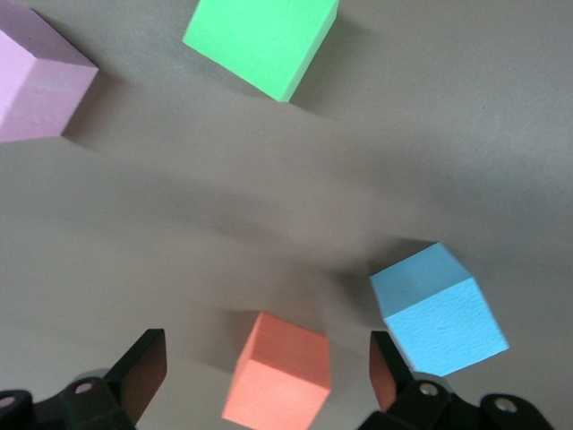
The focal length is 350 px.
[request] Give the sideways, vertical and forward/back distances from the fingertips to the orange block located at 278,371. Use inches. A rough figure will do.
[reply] It's 0 inches right, 2 inches down and 3 inches forward.
